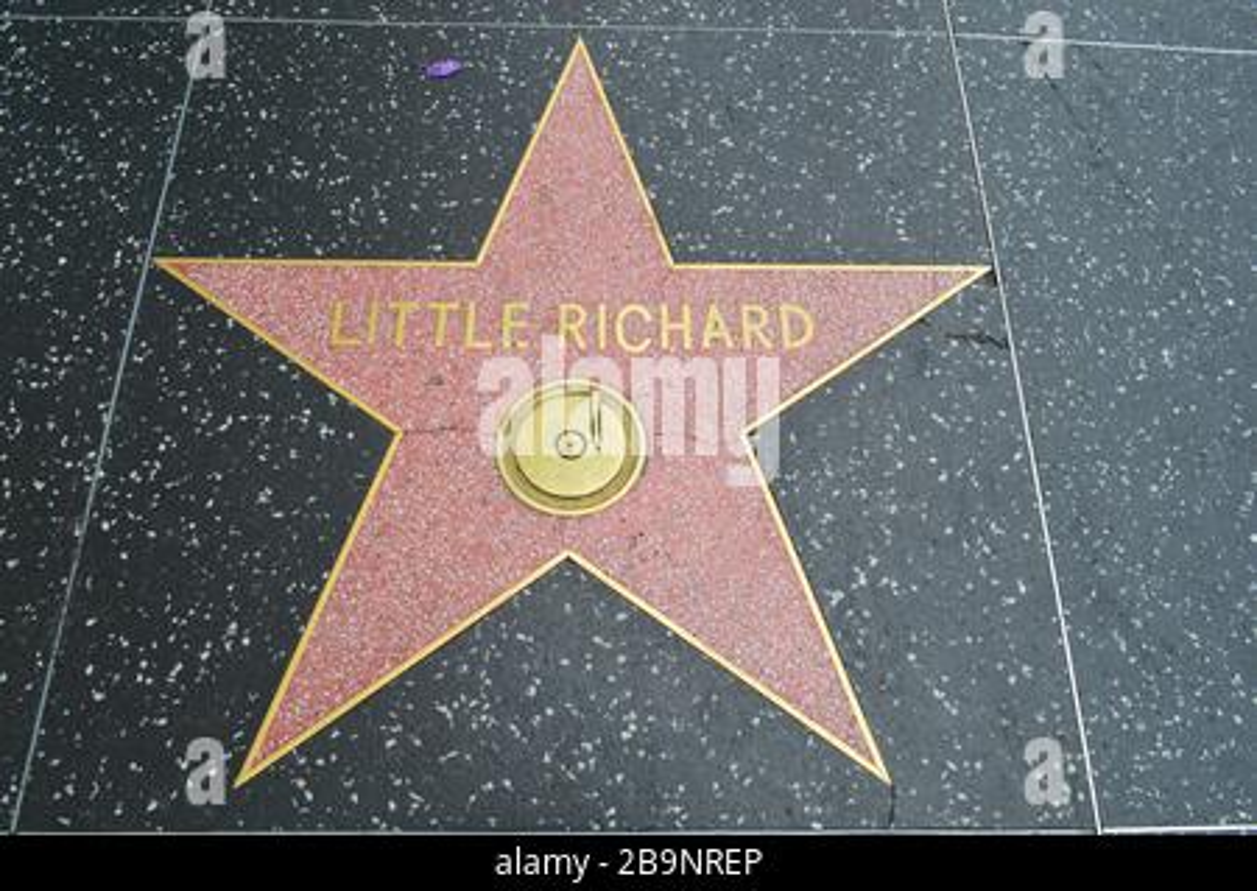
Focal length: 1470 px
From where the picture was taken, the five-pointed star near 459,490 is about 5.1 feet away.
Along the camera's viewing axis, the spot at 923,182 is 5.8 feet out.
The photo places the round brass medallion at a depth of 5.1 feet.
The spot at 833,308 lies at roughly 5.4 feet from the camera.
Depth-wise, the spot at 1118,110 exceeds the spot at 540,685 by 1.2 feet.
